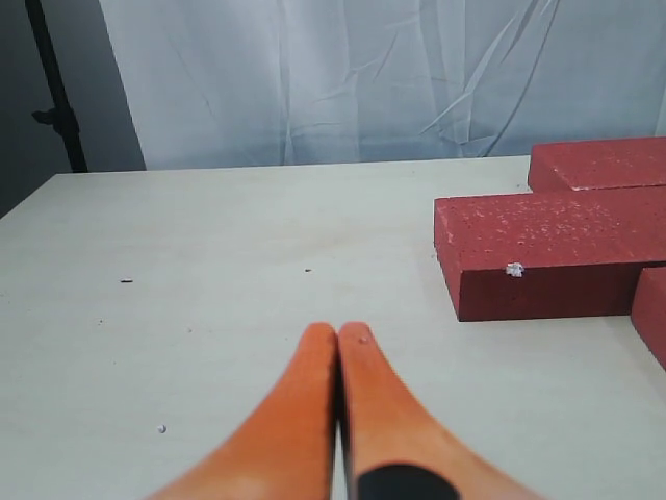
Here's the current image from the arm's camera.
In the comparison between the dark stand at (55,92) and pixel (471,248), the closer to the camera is pixel (471,248).
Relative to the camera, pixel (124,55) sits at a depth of 64 cm.
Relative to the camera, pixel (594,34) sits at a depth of 62 cm.
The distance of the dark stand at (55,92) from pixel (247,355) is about 51 cm.
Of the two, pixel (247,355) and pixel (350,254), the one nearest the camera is pixel (247,355).
